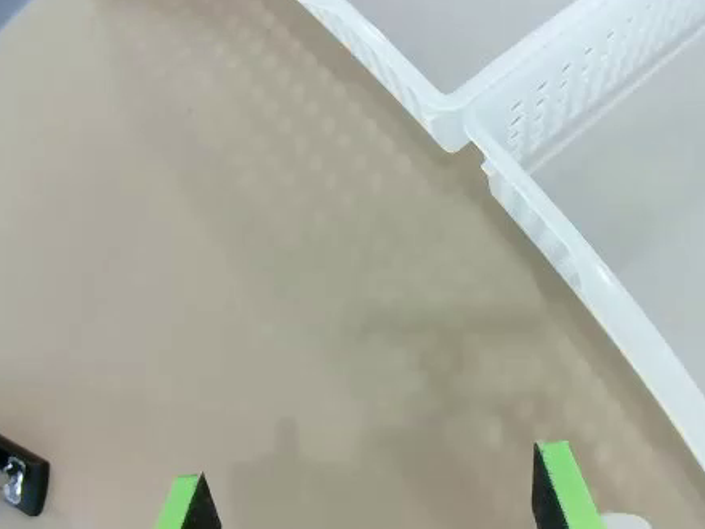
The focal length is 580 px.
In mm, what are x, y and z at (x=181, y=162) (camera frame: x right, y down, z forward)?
(-84, -51, 278)

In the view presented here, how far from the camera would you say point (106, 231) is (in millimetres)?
279

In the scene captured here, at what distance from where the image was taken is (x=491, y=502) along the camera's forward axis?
8.93 inches

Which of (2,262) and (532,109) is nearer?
(532,109)

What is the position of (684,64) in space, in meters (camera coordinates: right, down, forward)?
(0.162, -0.100, 0.242)

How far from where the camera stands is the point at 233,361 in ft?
0.840

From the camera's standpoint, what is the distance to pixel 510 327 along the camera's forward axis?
238 millimetres

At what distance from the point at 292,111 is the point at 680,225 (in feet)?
0.611

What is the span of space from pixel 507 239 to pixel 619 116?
8.1cm

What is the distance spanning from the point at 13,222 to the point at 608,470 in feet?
1.083

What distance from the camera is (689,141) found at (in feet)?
0.772

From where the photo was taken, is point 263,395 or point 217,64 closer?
point 263,395

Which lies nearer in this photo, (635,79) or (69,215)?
(635,79)

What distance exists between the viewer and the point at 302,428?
24.6cm

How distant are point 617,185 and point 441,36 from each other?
0.108m

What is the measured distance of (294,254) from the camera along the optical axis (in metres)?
0.259

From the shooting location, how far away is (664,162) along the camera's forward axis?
0.236 metres
